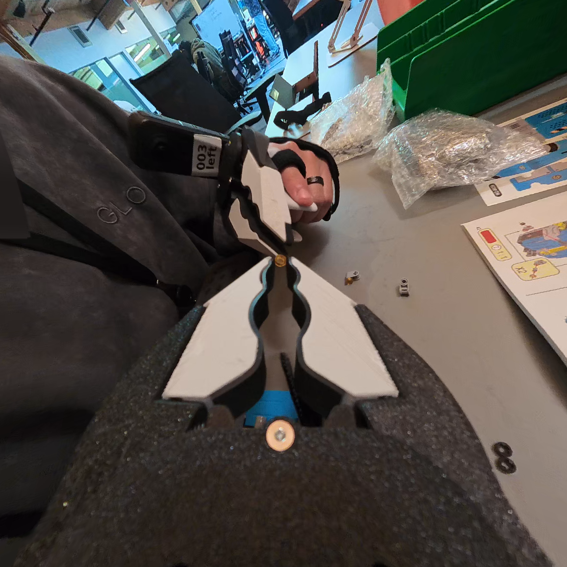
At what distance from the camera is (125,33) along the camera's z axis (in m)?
4.982

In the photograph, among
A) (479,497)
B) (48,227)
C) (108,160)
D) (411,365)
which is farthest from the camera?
(108,160)

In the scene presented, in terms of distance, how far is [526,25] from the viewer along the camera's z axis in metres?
0.246

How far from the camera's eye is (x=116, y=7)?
15.398ft

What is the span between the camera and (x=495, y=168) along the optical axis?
0.755 ft

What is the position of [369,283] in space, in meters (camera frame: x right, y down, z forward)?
(0.092, 0.000, 0.253)

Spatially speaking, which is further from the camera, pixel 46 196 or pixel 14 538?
pixel 46 196

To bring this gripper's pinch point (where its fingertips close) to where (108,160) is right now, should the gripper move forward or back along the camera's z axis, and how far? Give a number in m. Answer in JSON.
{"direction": "forward", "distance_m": 0.134}

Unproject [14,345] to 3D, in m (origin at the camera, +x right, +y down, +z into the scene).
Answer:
(-0.202, 0.047, 0.179)

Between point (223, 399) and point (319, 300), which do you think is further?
point (319, 300)

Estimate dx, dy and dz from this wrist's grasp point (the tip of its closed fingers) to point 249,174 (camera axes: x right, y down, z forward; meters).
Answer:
(-0.026, -0.072, 0.037)

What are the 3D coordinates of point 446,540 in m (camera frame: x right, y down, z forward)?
(0.026, 0.041, 0.038)

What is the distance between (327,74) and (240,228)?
2.797 feet

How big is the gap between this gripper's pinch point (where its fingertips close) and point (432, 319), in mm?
145

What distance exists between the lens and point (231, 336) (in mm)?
81

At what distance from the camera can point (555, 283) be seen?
168 mm

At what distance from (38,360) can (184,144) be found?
0.215 m

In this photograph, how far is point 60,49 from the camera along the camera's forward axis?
4290 mm

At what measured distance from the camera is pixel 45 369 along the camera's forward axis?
0.613 ft

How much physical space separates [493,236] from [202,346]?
0.260m

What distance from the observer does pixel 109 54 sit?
190.92 inches

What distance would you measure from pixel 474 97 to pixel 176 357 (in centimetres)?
44.0

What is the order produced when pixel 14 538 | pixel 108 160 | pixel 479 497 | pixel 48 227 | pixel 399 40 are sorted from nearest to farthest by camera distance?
pixel 479 497, pixel 14 538, pixel 48 227, pixel 108 160, pixel 399 40

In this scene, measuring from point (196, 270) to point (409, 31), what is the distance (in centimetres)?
52.5

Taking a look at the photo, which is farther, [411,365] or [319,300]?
[319,300]

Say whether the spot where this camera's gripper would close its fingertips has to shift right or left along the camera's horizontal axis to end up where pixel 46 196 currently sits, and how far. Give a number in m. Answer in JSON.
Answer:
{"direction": "left", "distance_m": 0.232}

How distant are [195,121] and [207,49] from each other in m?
2.923
